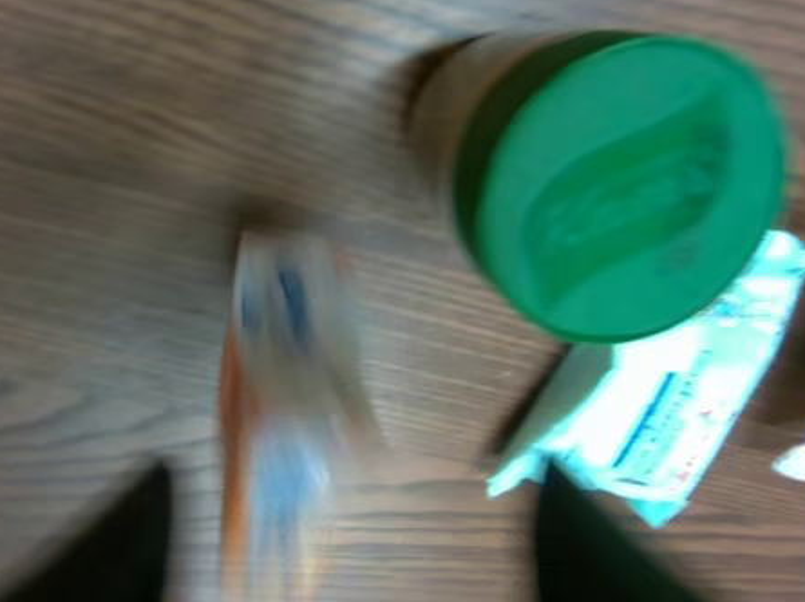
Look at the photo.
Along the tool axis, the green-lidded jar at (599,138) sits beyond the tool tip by 44 mm.
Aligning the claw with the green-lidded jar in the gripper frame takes 52 mm right and 46 mm up.
